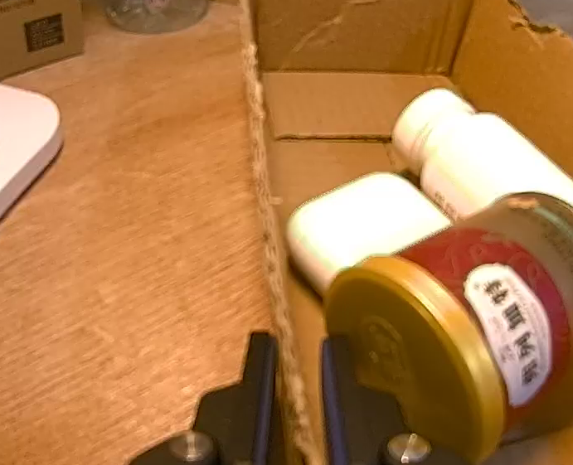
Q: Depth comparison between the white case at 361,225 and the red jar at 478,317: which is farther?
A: the white case
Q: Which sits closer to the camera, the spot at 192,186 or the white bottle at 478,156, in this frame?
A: the white bottle at 478,156
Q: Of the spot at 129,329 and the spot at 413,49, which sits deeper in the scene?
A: the spot at 413,49
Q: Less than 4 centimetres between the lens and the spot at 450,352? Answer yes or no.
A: no
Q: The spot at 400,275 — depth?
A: 10.1 centimetres
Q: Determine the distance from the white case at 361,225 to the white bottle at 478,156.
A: 4.6 centimetres
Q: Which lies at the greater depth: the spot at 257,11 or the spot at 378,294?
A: the spot at 257,11
